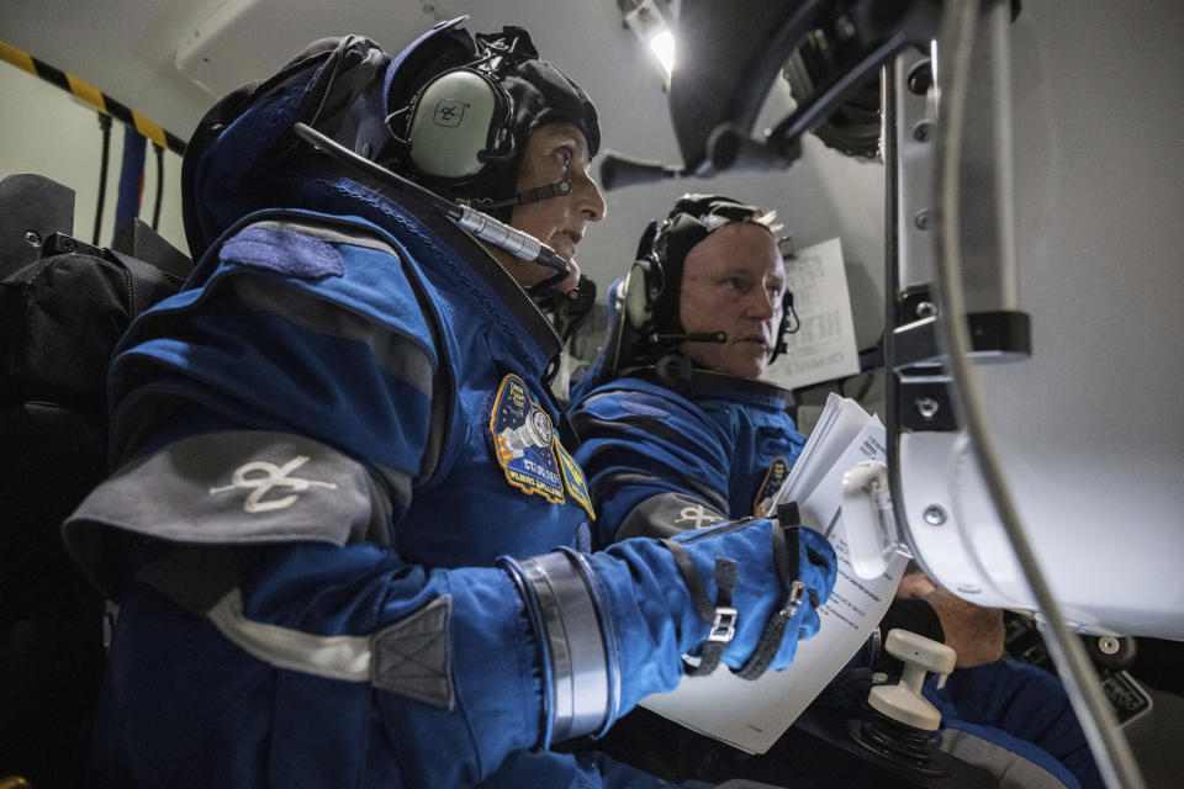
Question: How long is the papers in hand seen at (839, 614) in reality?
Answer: Approximately 10 inches.

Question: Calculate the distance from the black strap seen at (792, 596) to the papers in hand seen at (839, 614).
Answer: ~4 inches

